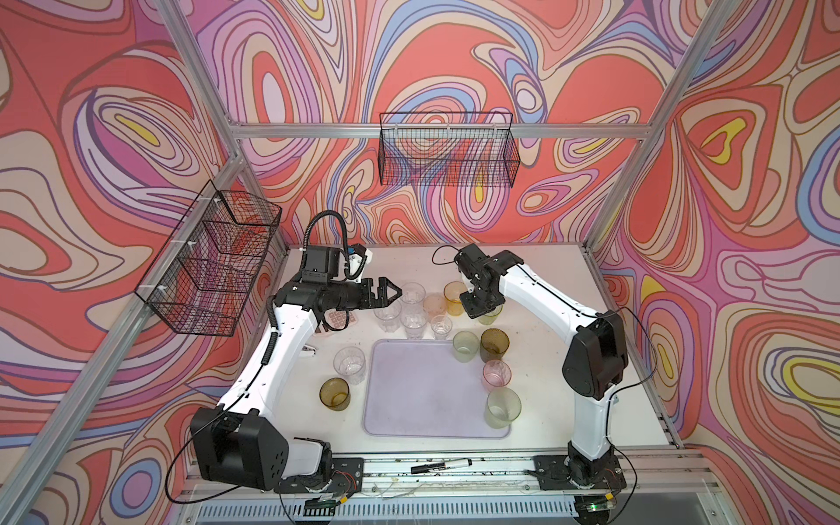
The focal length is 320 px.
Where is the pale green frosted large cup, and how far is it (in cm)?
(503, 405), 83.7 cm
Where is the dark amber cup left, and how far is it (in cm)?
(335, 393), 85.7 cm
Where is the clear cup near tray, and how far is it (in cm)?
(350, 362), 91.6 cm
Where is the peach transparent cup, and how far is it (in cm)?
(434, 304), 100.6 cm
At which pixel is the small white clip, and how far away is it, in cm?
(309, 351), 93.5 cm
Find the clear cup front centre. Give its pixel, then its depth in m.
(414, 318), 1.005 m
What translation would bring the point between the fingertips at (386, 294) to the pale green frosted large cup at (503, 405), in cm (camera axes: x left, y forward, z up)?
-29.8, 5.3, -29.4
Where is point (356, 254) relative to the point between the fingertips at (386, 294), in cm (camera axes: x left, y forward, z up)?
5.8, -7.5, 9.2
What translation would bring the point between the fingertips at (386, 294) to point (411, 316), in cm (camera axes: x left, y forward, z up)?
-5.2, 21.1, -7.9
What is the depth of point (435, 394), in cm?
87.4
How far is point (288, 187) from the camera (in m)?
1.065
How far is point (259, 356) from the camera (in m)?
0.463
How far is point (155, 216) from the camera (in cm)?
67.7
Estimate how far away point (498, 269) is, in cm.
63.0
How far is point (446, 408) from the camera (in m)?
0.852
